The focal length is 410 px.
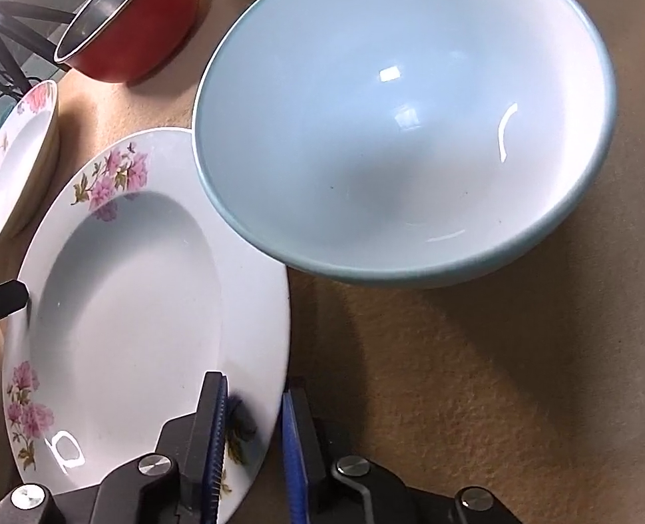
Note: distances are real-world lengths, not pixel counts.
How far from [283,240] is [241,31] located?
94mm

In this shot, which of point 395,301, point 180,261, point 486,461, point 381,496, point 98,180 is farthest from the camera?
point 98,180

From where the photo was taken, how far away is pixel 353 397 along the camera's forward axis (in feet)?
0.441

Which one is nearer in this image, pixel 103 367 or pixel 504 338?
pixel 504 338

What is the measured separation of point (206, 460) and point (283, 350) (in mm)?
44

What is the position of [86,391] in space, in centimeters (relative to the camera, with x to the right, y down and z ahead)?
(-11.9, 6.6, 17.7)

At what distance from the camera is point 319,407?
138 millimetres

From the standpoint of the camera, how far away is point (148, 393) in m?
0.158

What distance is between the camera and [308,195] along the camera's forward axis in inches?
5.27

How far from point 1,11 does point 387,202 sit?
473 millimetres

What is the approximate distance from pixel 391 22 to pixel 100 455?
0.229 metres

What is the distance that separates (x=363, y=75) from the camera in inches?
5.81

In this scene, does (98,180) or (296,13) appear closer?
(296,13)

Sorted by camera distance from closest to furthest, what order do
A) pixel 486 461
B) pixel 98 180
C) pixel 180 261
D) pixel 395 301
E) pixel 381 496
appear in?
pixel 381 496
pixel 486 461
pixel 395 301
pixel 180 261
pixel 98 180

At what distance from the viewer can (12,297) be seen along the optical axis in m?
0.190

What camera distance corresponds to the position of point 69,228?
0.198m

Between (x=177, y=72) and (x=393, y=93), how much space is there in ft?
0.531

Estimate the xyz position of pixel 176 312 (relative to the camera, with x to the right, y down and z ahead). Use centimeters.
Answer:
(-6.1, 2.1, 16.3)

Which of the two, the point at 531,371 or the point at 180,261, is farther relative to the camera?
the point at 180,261

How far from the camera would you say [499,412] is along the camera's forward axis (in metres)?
0.114

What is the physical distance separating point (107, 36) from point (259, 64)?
0.547 ft

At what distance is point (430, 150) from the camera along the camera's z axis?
0.446 ft

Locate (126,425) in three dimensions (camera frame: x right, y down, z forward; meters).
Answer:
(-0.086, 0.073, 0.158)
